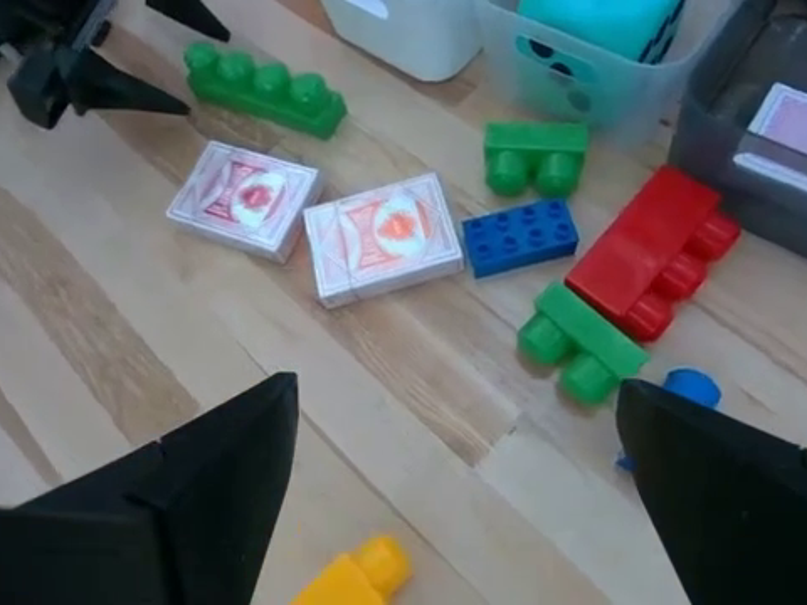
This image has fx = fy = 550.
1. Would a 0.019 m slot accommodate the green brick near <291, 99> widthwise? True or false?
False
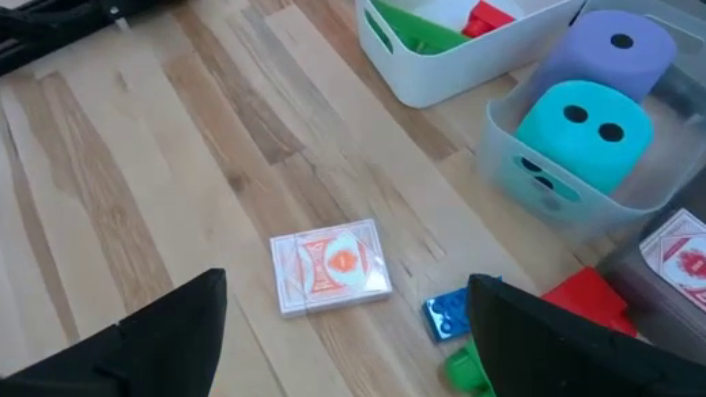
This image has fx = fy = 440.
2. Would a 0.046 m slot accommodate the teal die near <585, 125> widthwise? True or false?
False
